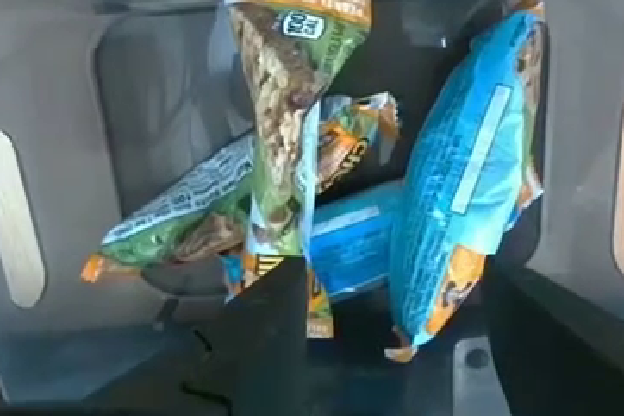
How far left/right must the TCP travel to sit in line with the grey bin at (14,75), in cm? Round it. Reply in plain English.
The arm's lateral step to align the jaws with the grey bin at (14,75) is 11 cm left.
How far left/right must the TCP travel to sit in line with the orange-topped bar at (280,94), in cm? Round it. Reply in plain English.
The arm's lateral step to align the jaws with the orange-topped bar at (280,94) is 3 cm left.
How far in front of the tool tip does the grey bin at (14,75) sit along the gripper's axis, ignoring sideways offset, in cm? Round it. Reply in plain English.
The approach depth from the fingertips to the grey bin at (14,75) is about 8 cm.
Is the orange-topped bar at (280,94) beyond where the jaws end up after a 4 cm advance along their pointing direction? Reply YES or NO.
YES
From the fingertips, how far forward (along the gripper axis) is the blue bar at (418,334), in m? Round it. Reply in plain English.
Along the tool axis, the blue bar at (418,334) sits beyond the tool tip by 0.05 m.
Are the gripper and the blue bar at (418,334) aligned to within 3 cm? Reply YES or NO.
NO
